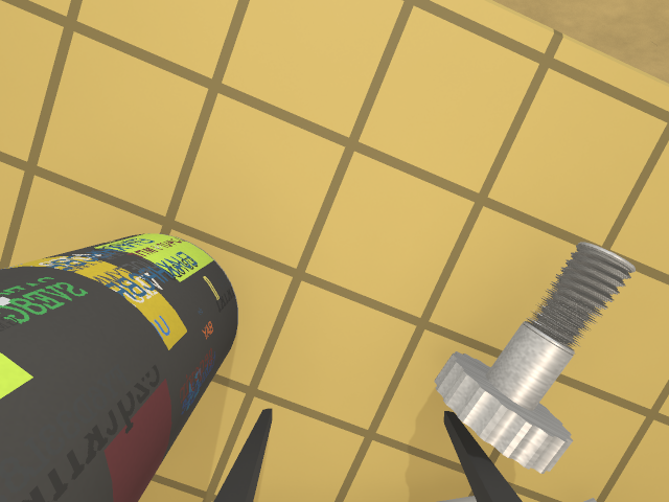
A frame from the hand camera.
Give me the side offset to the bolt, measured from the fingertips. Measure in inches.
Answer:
1.9 inches to the right.
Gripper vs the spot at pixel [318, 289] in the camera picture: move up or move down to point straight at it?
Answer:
Up.
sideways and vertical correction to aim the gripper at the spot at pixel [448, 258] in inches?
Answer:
1.2 inches to the right / 2.0 inches up.
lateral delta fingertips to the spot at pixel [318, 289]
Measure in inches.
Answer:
0.5 inches to the left.
